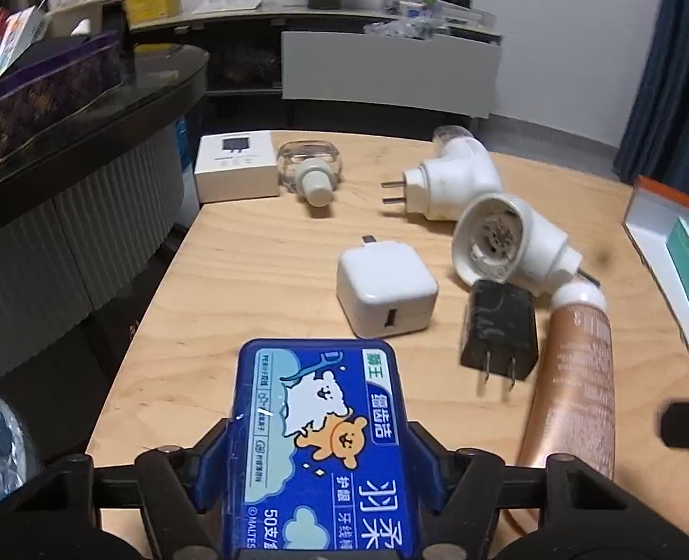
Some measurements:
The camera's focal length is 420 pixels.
[request] Give me the range from the camera to the black plug near (497, 329). In mm, please. Roughly is fine.
[reply] 187 millimeters.
[request] Give me the range from the camera to the surface at (529, 323). In mm, please. Roughly is fine.
[reply] 192 millimeters.
[request] Give me the range from the camera to the surface at (237, 276). In mm, please. Roughly is fine.
[reply] 234 millimeters.
[request] Give me the range from the camera to the surface at (552, 93). In mm, please. Roughly is fine.
[reply] 1506 millimeters.
[request] Give me the range from the camera to the surface at (391, 219). In mm, please. Roughly is fine.
[reply] 289 millimeters.
